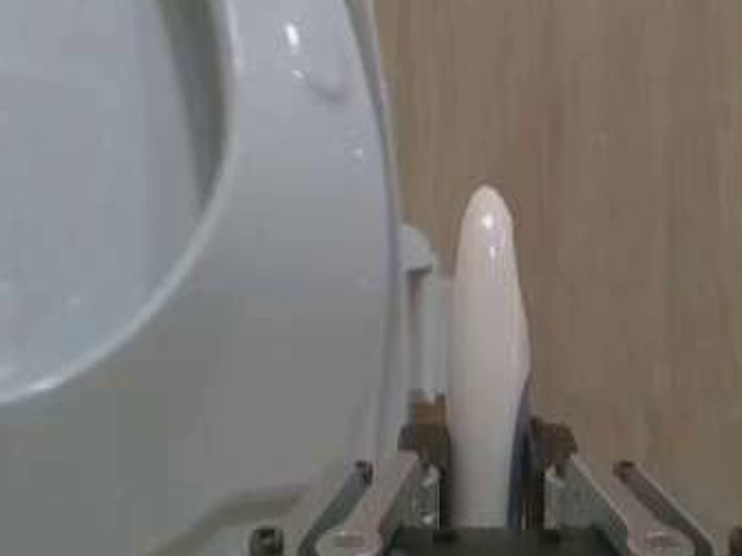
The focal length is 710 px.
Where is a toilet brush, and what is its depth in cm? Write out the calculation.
Position in the image: (489, 345)
Edges: (450, 356), (529, 358)
Span in pixels = sqrt((529 - 450)**2 + (358 - 356)**2) = 79 px
Actual span ~ 2.0 cm
Distance from the camera = focal length * actual span / span in pixels = 710 * 2.0 / 79 = 18.0 cm
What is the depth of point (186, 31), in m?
0.373
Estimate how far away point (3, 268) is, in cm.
29.5
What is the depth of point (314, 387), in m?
0.304
